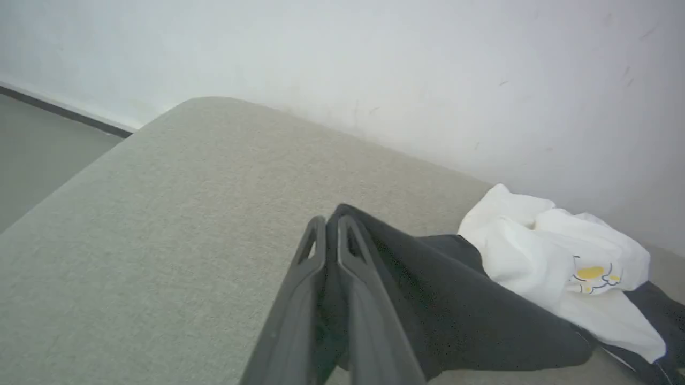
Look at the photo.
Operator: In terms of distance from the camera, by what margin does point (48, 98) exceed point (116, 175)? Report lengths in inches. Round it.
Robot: Estimated 18 in.
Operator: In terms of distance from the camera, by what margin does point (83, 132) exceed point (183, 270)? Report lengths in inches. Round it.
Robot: Estimated 24 in.
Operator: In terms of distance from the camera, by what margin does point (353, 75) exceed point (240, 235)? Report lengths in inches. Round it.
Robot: Estimated 9 in.
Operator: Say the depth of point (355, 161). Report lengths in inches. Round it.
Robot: 17 in from the camera.
